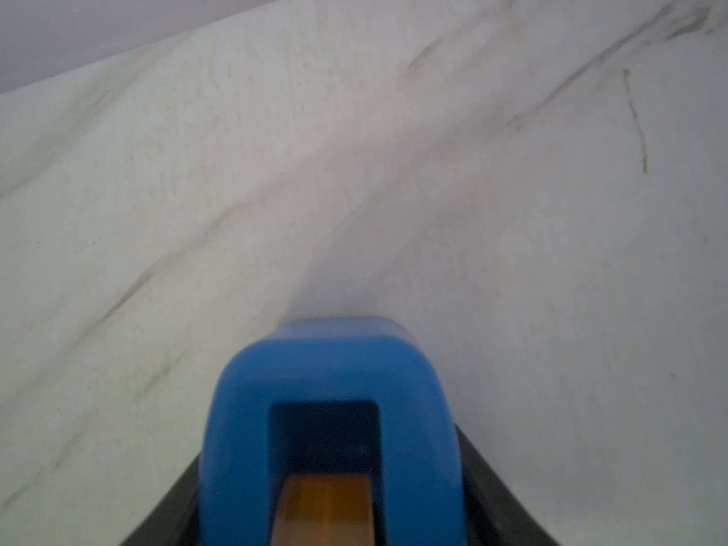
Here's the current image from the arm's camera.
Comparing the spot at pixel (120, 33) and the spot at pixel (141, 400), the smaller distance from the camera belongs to the spot at pixel (141, 400).
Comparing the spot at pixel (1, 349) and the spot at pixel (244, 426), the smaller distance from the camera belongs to the spot at pixel (244, 426).
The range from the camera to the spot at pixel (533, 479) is 0.104 meters.
